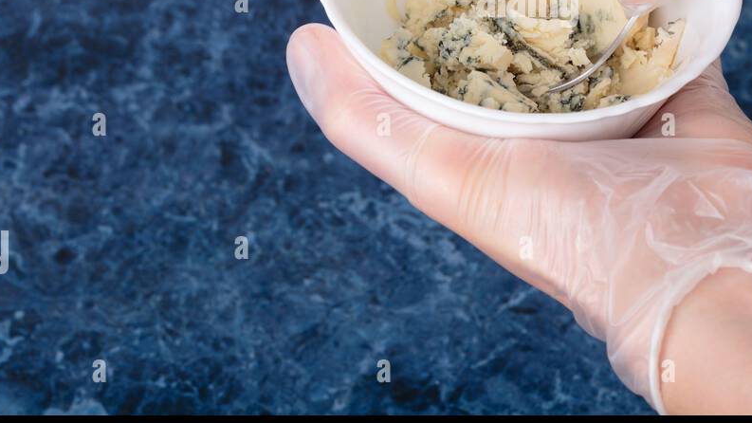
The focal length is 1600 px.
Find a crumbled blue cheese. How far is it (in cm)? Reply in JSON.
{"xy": [522, 28], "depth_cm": 46.0}
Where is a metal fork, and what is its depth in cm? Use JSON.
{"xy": [631, 27], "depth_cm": 46.6}
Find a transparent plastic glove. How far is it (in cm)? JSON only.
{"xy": [594, 197], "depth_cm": 43.7}
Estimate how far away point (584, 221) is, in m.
0.44
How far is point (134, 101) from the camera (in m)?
0.57
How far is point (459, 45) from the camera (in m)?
0.46
